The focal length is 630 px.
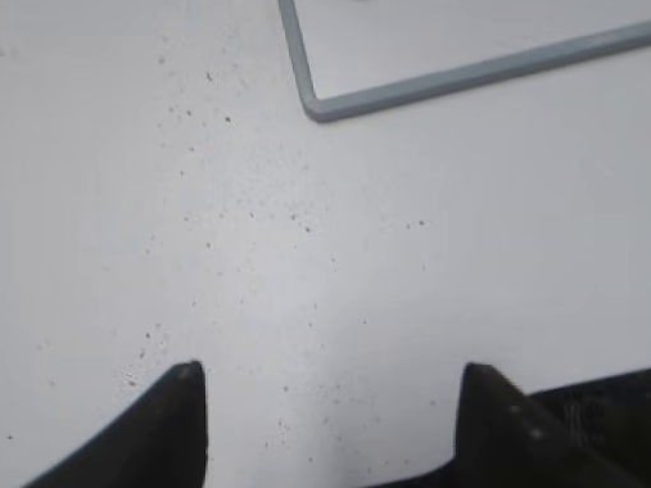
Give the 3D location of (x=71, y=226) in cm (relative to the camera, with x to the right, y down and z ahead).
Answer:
(-12.5, -0.9, 31.0)

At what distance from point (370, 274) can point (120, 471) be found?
0.22 m

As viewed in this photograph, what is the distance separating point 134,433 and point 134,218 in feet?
0.76

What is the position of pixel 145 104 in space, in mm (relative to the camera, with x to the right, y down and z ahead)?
(-90, -70, 317)

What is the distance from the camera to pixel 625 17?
0.29 m

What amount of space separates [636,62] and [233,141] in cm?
19.4

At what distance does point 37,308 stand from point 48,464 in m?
0.07

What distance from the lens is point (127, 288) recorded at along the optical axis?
302 mm

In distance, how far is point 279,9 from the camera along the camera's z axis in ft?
1.04

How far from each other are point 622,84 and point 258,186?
17.7cm

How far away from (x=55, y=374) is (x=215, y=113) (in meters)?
0.15

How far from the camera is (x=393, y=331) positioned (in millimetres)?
288

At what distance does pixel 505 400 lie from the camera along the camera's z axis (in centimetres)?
10.1

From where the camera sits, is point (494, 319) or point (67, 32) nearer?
point (494, 319)

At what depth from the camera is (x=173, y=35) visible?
1.055 ft

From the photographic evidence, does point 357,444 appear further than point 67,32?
No

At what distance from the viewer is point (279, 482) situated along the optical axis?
0.922ft

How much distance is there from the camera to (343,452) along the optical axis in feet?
0.92

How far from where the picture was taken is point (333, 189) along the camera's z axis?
30.2cm

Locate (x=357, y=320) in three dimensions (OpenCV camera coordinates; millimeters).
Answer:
(15, 35, 290)
